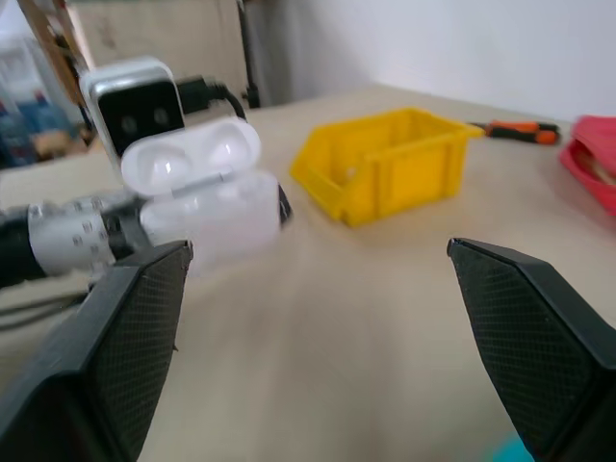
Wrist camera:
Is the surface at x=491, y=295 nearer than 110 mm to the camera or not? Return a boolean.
True

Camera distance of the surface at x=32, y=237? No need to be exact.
267 mm

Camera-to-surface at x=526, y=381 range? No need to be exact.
69 mm

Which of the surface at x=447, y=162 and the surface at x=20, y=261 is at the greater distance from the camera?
The surface at x=447, y=162

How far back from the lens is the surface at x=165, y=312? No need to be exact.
80 mm

